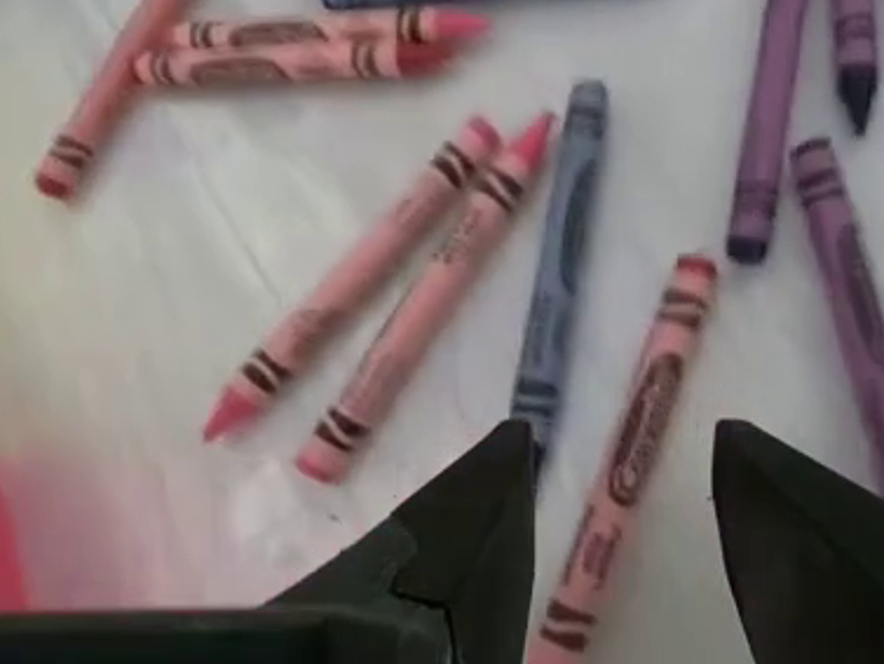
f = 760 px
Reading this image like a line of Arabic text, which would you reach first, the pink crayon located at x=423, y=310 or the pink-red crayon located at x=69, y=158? the pink crayon
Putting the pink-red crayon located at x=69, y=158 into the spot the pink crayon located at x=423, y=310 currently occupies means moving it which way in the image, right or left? right
